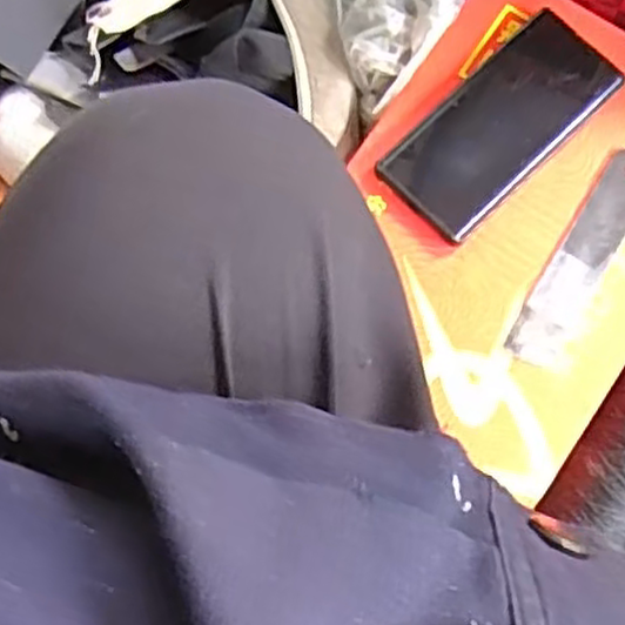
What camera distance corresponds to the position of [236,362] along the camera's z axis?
0.26 metres

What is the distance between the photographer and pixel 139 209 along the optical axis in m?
0.26

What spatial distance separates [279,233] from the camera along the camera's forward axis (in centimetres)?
26.5

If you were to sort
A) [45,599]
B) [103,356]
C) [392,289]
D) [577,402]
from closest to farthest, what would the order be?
[45,599] → [103,356] → [392,289] → [577,402]

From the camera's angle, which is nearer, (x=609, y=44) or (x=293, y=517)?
(x=293, y=517)

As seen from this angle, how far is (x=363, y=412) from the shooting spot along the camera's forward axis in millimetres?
302

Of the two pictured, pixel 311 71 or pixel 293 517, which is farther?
pixel 311 71

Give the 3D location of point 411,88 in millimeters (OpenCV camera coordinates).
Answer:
(64, -142, 569)

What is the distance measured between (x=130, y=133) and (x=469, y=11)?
0.37 m

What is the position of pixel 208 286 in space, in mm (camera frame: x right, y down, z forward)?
(-30, -7, 255)

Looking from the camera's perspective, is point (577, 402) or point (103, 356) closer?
point (103, 356)

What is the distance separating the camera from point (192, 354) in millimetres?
253

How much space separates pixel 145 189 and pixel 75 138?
3.5 cm

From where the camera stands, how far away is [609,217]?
0.55m

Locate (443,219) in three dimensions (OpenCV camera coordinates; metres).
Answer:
(0.082, -0.058, 0.549)

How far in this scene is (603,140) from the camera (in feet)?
1.83

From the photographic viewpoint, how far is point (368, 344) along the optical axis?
297mm

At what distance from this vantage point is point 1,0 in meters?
0.54

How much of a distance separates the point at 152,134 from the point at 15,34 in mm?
316

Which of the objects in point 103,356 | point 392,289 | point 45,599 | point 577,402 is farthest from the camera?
point 577,402

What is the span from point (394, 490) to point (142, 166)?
12.5 cm

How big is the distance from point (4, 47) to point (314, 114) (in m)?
0.19

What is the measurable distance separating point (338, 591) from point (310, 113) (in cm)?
41.8
